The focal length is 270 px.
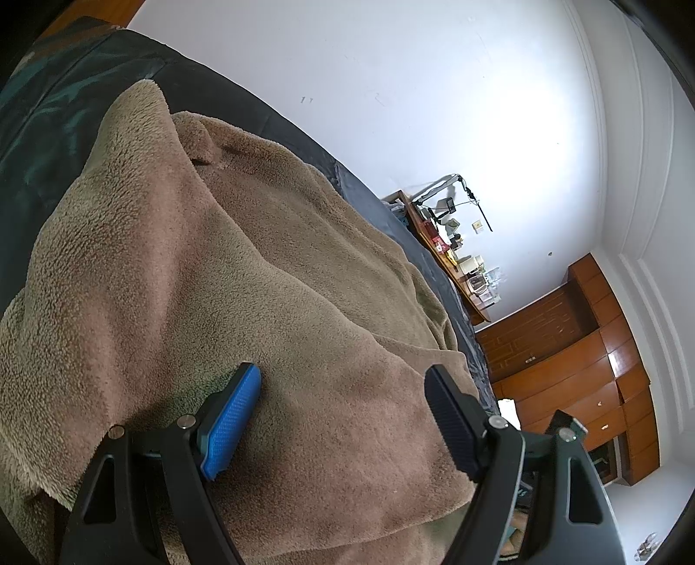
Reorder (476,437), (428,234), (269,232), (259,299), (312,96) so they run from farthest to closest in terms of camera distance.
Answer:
(428,234) → (312,96) → (269,232) → (259,299) → (476,437)

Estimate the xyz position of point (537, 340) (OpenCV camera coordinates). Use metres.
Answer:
(2.916, 0.757, 3.200)

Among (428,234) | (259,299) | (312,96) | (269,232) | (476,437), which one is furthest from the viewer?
(428,234)

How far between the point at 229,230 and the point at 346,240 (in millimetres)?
143

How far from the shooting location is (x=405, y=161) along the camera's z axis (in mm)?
1505

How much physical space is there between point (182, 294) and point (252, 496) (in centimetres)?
9.2

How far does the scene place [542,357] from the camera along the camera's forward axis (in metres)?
3.03

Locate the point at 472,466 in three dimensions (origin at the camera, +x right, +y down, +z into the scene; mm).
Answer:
(40, 55, 62)

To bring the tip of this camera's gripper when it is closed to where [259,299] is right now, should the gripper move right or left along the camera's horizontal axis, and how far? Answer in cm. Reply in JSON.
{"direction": "left", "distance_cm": 4.4}

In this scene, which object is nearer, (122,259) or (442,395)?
(122,259)

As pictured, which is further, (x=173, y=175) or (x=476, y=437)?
(x=173, y=175)

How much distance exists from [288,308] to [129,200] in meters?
0.10

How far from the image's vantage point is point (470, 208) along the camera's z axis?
1.86 metres

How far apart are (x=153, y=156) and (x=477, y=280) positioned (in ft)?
8.48

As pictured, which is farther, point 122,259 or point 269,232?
point 269,232

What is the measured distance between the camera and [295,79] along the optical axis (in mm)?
1014

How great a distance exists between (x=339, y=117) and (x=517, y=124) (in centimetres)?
120.3

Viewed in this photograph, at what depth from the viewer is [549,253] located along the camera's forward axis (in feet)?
7.98

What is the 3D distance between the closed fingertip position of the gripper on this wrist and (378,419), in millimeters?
50

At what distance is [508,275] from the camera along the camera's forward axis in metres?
2.70

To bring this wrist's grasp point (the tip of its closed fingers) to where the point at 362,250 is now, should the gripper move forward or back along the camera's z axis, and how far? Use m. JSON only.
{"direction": "forward", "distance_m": 0.143}

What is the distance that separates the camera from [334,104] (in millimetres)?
1162

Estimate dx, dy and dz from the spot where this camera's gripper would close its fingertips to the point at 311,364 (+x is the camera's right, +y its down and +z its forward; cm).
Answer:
(-1.8, 0.4, 0.5)

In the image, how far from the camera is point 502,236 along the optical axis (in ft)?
7.06

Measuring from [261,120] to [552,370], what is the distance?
3831 millimetres

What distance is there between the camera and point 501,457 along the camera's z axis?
54mm

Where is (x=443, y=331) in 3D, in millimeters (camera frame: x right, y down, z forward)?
(136, 57, 349)
